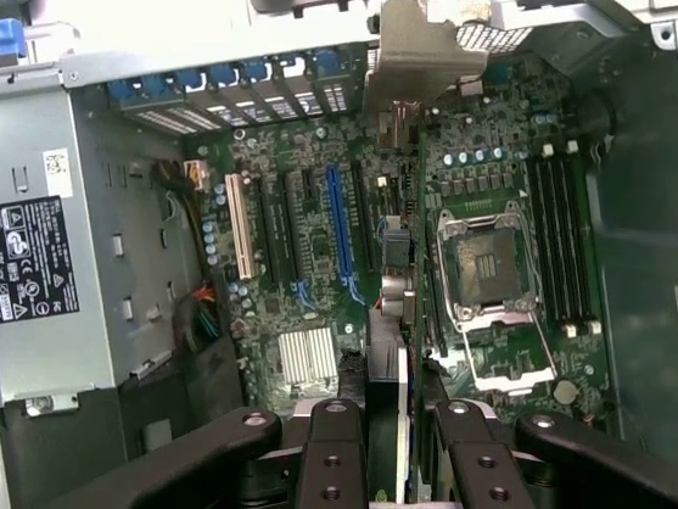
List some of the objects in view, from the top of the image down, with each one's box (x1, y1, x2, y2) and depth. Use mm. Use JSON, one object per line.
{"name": "green motherboard", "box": [189, 55, 610, 420], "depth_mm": 400}
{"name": "black RAM slot", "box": [561, 157, 592, 319], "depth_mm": 395}
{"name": "black RAM slot", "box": [548, 158, 583, 321], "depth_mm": 396}
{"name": "black RAM slot", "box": [351, 161, 377, 272], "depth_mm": 397}
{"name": "black RAM slot", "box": [527, 161, 565, 323], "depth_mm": 396}
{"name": "black RAM slot", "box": [278, 173, 303, 281], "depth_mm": 399}
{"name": "black RAM slot", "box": [253, 178, 278, 284], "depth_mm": 398}
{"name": "silver heatsink", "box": [279, 328, 337, 385], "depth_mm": 396}

